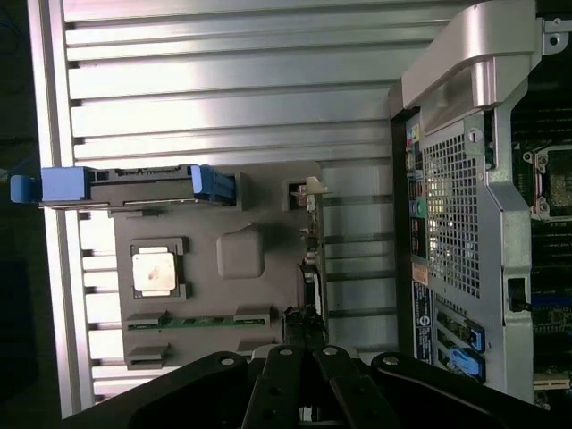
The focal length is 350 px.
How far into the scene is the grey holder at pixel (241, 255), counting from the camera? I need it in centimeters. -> 22.5 centimeters.
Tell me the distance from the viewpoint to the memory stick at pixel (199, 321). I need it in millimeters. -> I'd estimate 355 millimeters.
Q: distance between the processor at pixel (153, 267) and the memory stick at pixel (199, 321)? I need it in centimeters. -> roughly 7.2 centimeters
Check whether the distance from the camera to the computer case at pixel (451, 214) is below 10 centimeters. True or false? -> false
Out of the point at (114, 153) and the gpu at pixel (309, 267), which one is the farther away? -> The point at (114, 153) is farther.
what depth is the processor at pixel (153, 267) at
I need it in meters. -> Estimated at 0.352 meters.
